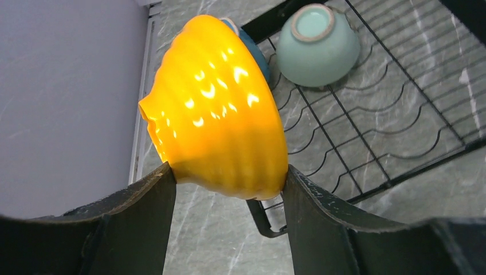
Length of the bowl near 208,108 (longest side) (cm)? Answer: It measures roughly 9.7 cm.
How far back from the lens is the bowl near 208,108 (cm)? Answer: It's 11.5 cm away.
